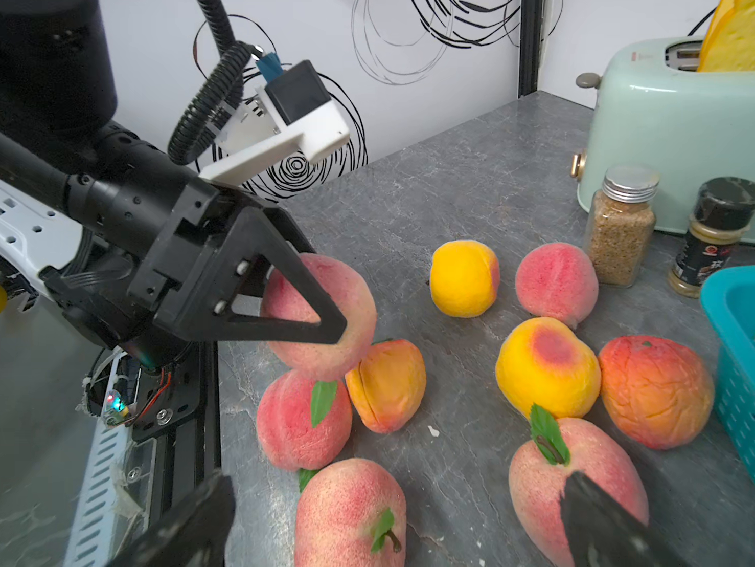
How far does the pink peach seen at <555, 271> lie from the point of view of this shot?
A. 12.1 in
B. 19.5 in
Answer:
A. 12.1 in
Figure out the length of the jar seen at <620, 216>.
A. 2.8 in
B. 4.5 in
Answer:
B. 4.5 in
